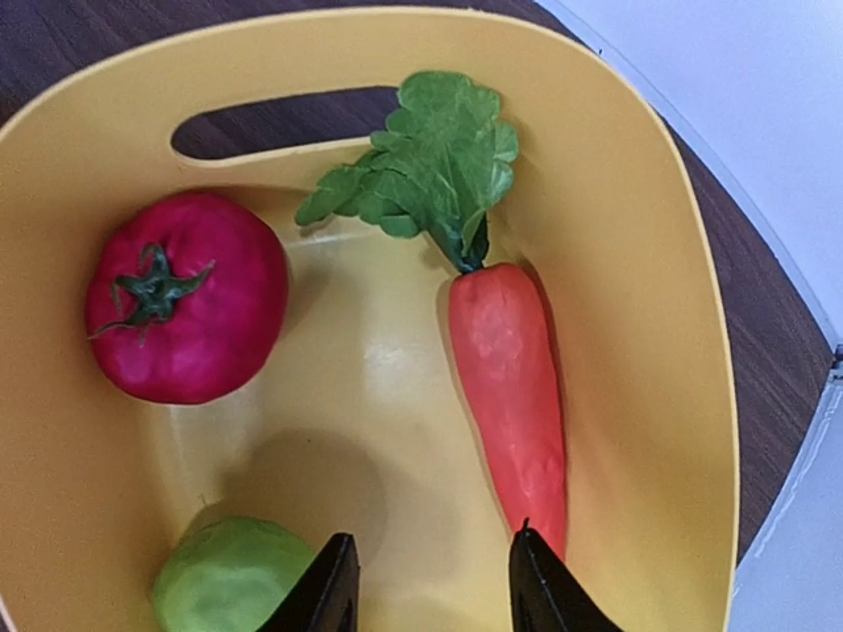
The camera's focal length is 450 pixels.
1. Suppose the picture is reflected across a vertical line. Would the red tomato @ (x=189, y=289) then sit to the right or left of the carrot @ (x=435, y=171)?
A) left B) right
B) right
2. Scanning the picture left to right like English text, which would you reach first, the red tomato @ (x=189, y=289) or the carrot?
A) the carrot B) the red tomato
B) the red tomato
